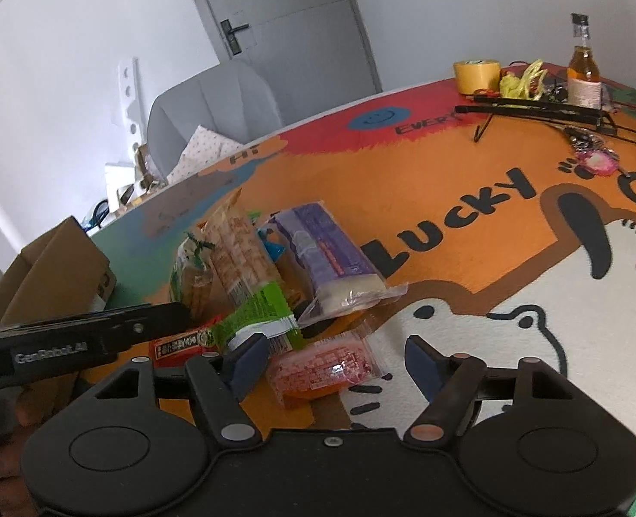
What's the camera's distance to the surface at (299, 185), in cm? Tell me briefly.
The range from the camera to the surface at (299, 185) is 35 cm.
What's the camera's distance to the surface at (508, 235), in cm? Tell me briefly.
The range from the camera to the surface at (508, 235) is 20 cm.
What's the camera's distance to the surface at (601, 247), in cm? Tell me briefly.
The range from the camera to the surface at (601, 247) is 16 cm.
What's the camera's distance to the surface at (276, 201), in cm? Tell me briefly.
The range from the camera to the surface at (276, 201) is 34 cm.
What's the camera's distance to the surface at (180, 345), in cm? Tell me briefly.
The range from the camera to the surface at (180, 345) is 19 cm.
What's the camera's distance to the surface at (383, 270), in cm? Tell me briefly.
The range from the camera to the surface at (383, 270) is 22 cm.
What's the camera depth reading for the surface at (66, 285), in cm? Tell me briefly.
The distance from the camera to the surface at (66, 285) is 25 cm.
